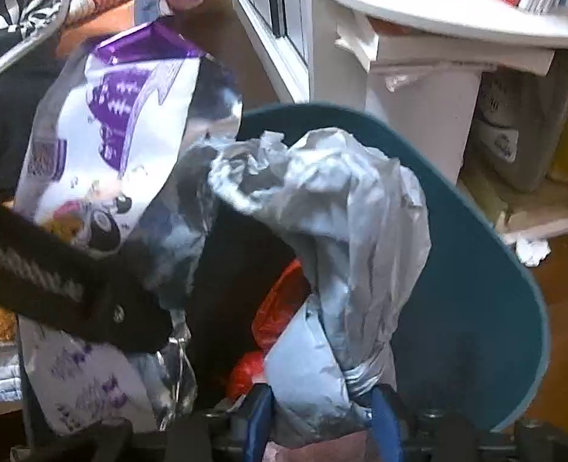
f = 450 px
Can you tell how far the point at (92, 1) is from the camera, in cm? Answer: 57.2 centimetres
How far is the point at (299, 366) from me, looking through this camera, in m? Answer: 0.117 metres
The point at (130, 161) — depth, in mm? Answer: 131 millimetres
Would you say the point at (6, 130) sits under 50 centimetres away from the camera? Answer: yes
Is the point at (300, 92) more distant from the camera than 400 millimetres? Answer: yes
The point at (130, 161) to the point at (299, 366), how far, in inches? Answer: 3.1 inches
